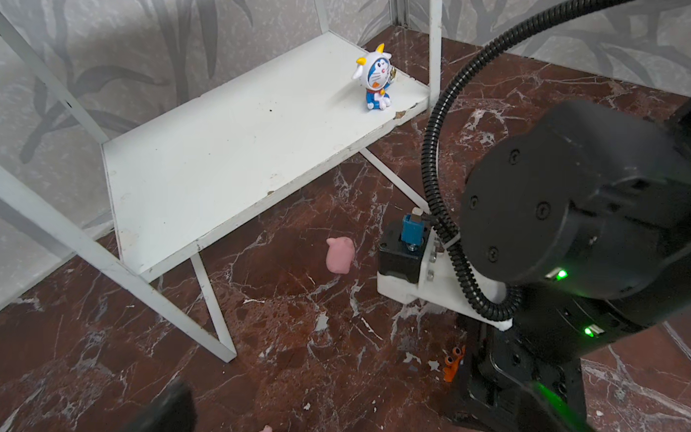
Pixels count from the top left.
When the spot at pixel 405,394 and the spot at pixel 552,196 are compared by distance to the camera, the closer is the spot at pixel 552,196.
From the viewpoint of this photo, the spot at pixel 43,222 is 18.7 centimetres away.
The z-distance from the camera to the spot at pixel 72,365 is 40.2 centimetres.
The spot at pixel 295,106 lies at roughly 33.4 centimetres from the camera.
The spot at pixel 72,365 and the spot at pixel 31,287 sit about 17.5 centimetres from each other.
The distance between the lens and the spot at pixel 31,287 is 49.4 centimetres.
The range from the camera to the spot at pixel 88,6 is 43.7 centimetres.
